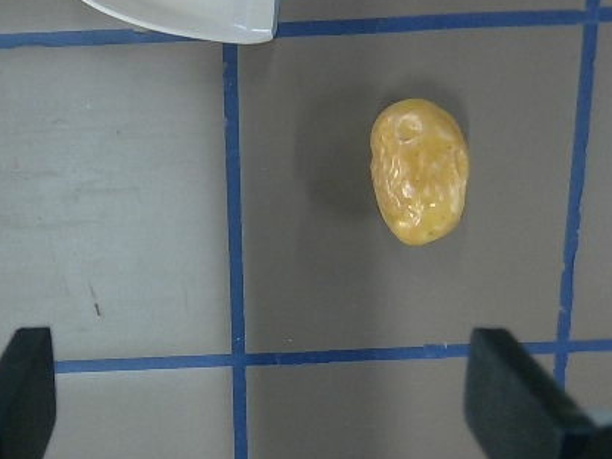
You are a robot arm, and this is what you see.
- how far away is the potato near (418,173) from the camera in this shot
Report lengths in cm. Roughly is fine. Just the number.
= 43
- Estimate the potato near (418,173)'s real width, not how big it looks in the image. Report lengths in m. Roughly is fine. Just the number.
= 0.06
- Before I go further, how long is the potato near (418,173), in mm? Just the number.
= 93
